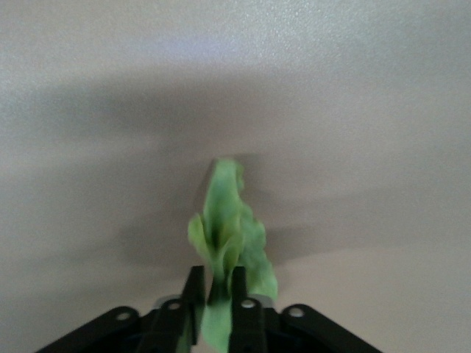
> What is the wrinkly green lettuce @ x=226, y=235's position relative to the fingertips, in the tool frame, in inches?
0.2 inches to the right, 1.4 inches up and 0.9 inches back to reach the wrinkly green lettuce @ x=226, y=235.
